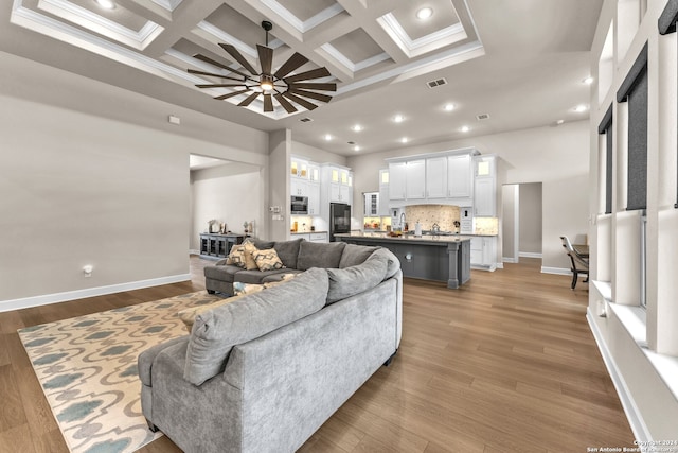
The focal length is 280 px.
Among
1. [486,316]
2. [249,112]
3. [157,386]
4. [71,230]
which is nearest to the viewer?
[157,386]

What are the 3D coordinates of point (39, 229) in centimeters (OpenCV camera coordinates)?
(-434, 5, 411)

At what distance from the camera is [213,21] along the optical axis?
11.9 ft

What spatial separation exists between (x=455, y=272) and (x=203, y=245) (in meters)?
7.43

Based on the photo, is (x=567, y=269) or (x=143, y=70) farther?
(x=567, y=269)

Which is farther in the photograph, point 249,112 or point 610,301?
point 249,112

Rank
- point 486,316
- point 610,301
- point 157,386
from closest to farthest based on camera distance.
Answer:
point 157,386
point 610,301
point 486,316

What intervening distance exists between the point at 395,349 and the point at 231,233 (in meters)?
6.89

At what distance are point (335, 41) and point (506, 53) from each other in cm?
233

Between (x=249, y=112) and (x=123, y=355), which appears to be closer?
(x=123, y=355)

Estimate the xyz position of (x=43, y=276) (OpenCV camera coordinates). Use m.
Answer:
(-4.32, 0.73, 4.14)

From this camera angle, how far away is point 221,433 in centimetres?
123

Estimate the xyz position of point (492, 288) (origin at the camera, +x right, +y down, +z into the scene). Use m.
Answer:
(2.77, 1.11, 5.12)

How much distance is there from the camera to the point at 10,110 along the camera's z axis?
152 inches

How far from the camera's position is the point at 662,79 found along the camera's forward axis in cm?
143

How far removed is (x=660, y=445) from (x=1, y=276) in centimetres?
655

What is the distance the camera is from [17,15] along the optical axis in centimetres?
326

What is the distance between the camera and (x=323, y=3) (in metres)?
3.31

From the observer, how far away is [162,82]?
4590 millimetres

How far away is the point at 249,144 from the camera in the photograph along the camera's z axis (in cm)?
686

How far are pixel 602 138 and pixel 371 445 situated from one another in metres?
3.79

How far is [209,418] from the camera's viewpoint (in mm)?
1276

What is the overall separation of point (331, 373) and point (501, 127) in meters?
7.34
